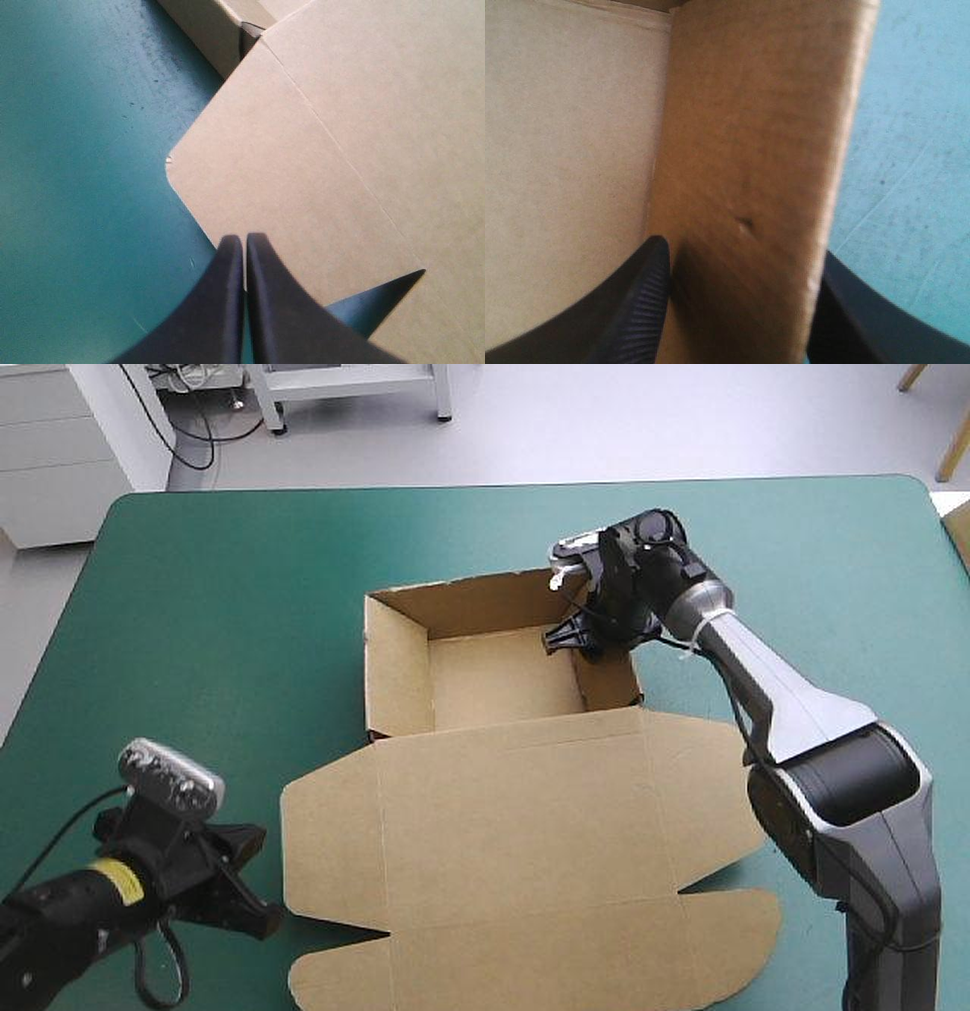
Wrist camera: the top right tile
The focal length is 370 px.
viewer distance to the spot at x=759, y=46 - 3.8 inches
far object the spot at x=960, y=88 vs the spot at x=831, y=294 - the spot at x=960, y=88
the wall near x=765, y=151 distance from viewpoint - 3.6 inches
farther one between the spot at x=880, y=335 and the spot at x=514, y=14 - the spot at x=514, y=14
depth reading for the spot at x=806, y=73 - 3.2 inches
the spot at x=812, y=339 depth - 3.9 inches
